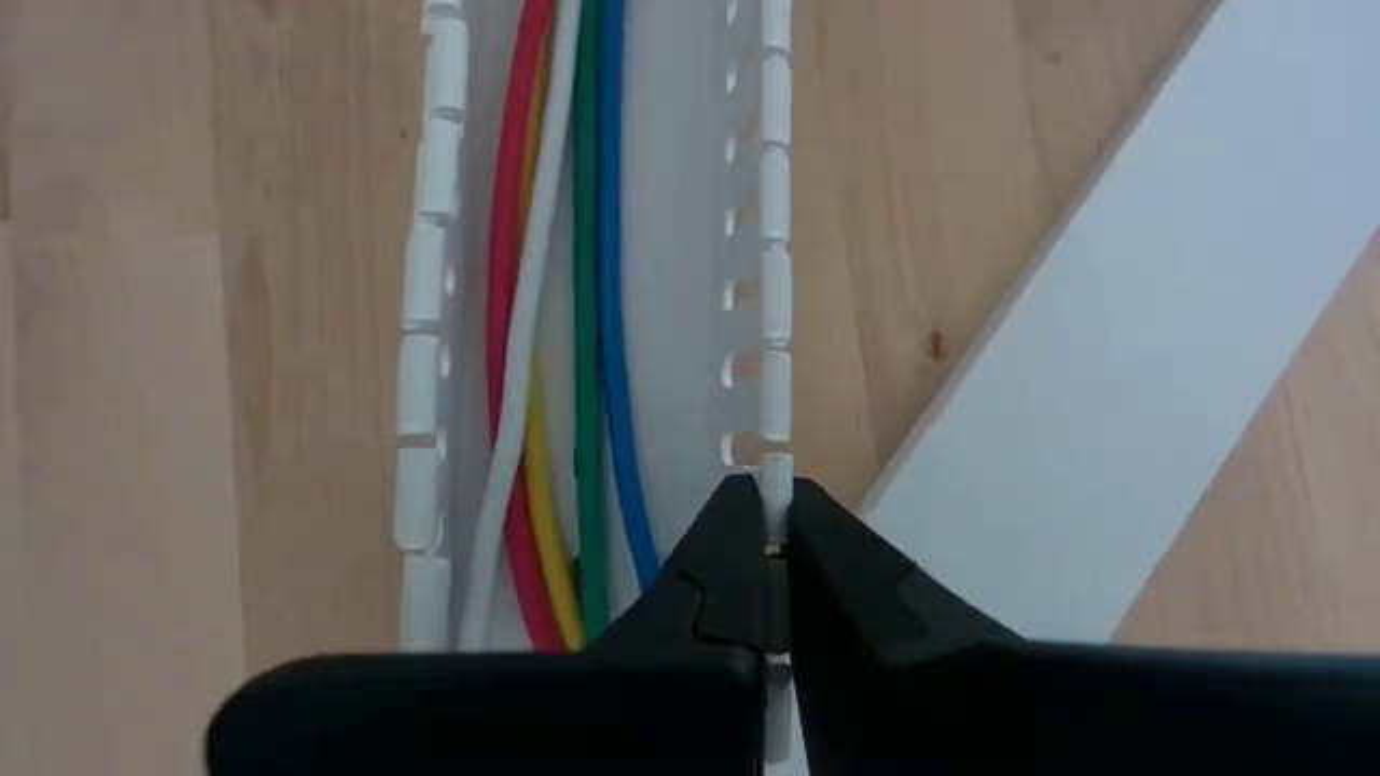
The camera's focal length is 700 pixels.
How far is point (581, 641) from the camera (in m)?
0.129
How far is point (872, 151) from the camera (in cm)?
15.2
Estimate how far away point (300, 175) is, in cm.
15.1
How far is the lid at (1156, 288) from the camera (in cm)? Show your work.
Physical size ≈ 5.6 cm
Endpoints: (1066, 226), (1280, 374)
Apparent size = √((1280 - 1066)² + (374 - 226)²) = 260 px
Distance from the camera = focal length · physical size / apparent size = 700 · 5.6 / 260 = 15.1 cm
